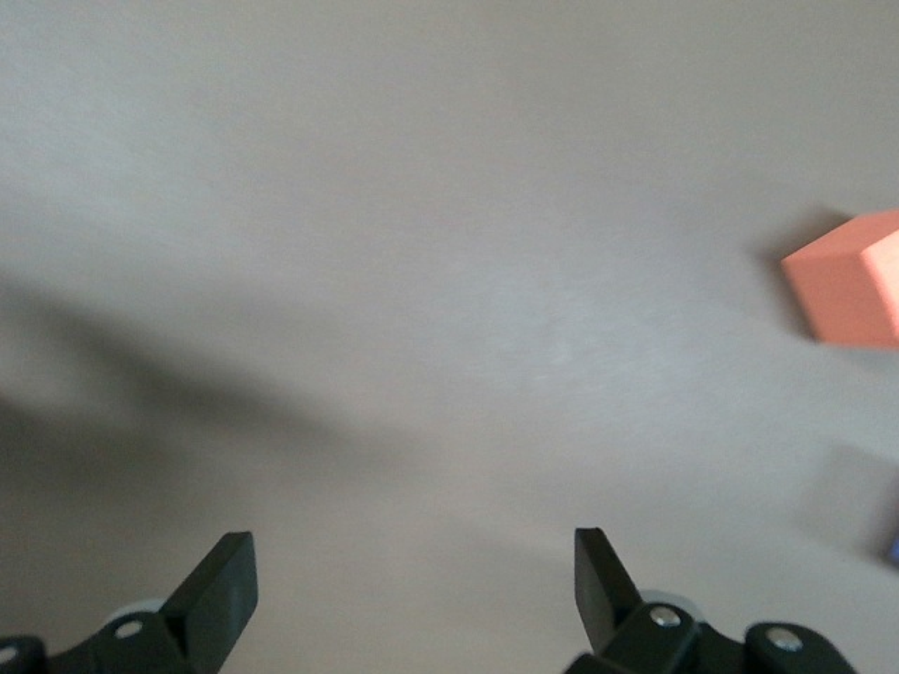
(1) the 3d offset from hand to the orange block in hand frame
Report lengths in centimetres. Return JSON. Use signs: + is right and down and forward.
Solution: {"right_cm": 23.2, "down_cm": -7.9, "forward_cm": 14.6}
